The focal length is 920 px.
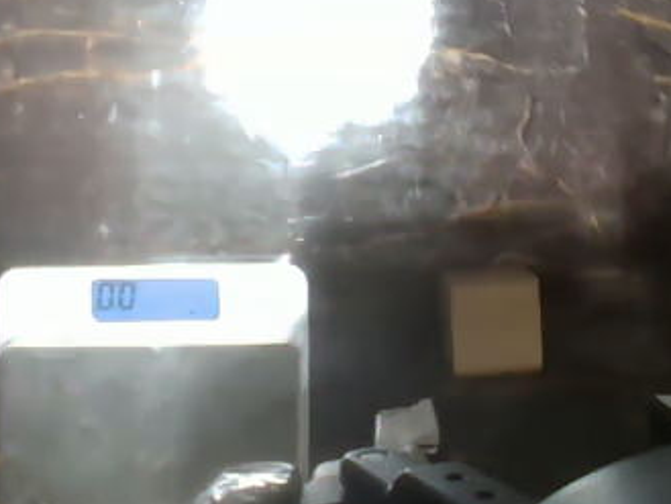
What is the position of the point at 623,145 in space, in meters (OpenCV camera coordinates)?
(0.105, -0.039, 0.331)

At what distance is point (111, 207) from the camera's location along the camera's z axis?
330 millimetres

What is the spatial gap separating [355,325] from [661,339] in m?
0.114

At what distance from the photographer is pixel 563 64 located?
32.8cm

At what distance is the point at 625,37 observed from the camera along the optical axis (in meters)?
0.327

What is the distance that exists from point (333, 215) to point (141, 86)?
3.19 inches

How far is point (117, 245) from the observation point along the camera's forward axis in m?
0.331

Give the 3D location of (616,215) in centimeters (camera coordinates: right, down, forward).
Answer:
(10.3, -1.3, 33.4)

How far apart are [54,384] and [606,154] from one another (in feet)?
0.696

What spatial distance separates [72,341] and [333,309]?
91mm

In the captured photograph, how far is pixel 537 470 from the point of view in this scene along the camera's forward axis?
34.3cm

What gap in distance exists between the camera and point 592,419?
341 mm

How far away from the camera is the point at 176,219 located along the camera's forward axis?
0.331m

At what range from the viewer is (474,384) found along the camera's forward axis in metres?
0.339

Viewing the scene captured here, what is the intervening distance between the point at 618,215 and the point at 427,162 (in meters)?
0.073

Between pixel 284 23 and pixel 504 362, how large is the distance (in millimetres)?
140

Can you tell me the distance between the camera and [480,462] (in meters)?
0.342

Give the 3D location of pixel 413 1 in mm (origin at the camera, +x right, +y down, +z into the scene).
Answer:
(28, -89, 325)
